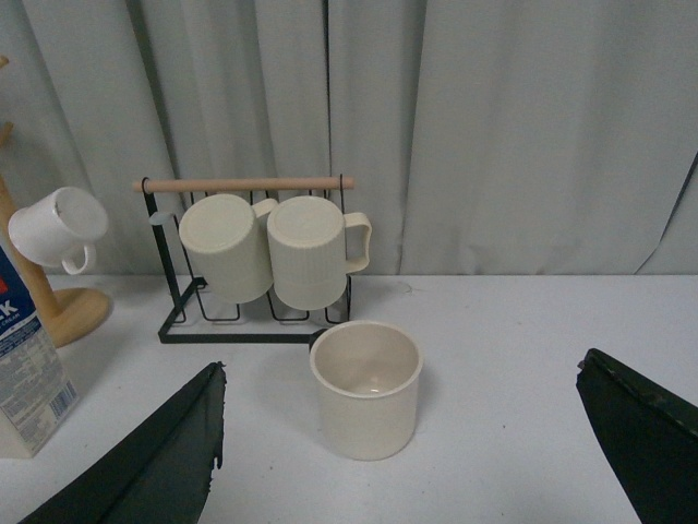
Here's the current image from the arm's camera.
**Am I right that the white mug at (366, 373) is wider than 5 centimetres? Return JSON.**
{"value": true}

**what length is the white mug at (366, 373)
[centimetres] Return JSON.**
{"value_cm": 12.0}

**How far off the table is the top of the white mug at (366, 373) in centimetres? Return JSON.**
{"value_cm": 8.5}

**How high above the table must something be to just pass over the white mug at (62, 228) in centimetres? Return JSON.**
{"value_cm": 17.4}

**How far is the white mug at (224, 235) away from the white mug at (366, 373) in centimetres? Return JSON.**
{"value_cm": 19.4}

